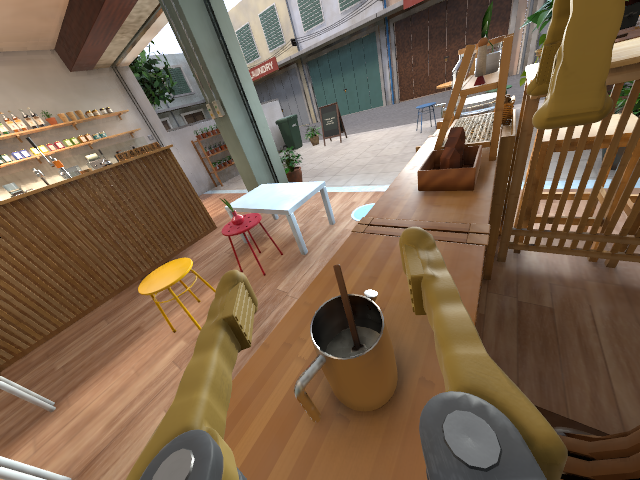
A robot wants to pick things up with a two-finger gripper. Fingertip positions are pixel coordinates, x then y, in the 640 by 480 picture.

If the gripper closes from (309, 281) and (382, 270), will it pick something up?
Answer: No

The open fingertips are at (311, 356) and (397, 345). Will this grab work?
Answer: Yes

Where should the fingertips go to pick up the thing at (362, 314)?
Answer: [[310, 346], [396, 351]]

